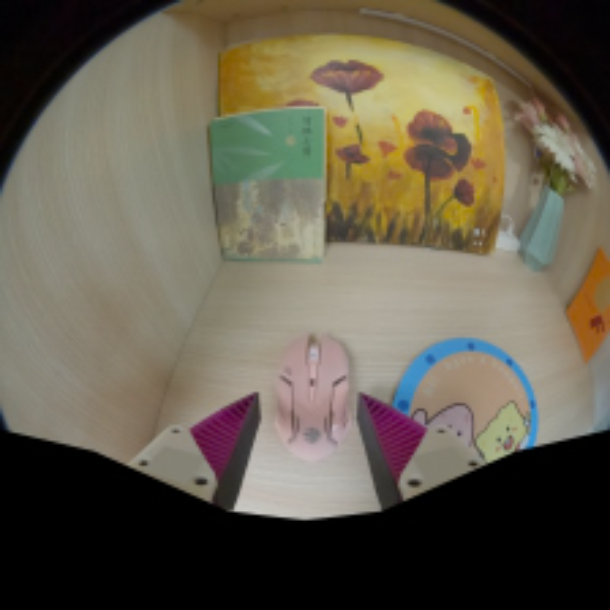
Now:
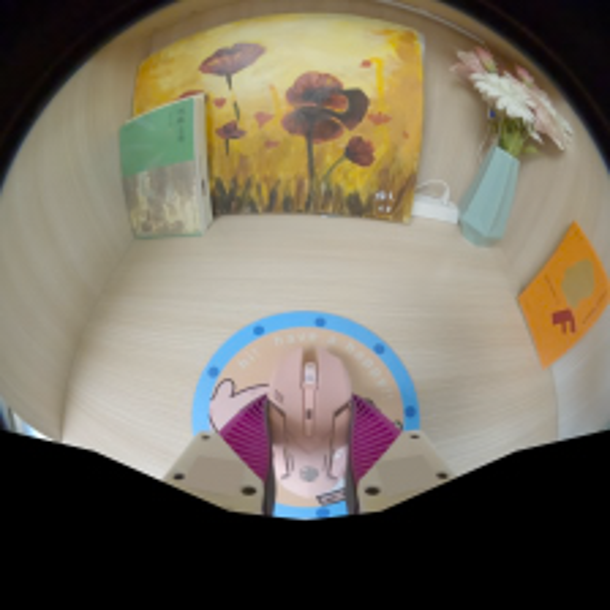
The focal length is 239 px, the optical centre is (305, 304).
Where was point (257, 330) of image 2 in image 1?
[428, 359]
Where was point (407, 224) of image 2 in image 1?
[489, 255]
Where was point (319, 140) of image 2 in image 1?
[435, 178]
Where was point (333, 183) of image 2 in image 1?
[443, 219]
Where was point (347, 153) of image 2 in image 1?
[455, 193]
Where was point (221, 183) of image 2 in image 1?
[339, 209]
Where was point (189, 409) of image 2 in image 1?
hidden
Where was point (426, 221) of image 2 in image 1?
[498, 251]
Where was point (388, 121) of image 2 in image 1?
[484, 166]
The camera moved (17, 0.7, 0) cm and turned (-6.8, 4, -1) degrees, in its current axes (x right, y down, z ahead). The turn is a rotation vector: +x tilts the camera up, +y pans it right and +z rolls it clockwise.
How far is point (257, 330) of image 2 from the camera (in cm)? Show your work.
Same point in image 1: (428, 359)
Lens distortion: too large to triangulate
Estimated depth ≈ 24.9 cm
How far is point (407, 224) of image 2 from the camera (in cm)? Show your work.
Same point in image 1: (489, 255)
Lens distortion: too large to triangulate
Estimated depth ≈ 37.5 cm
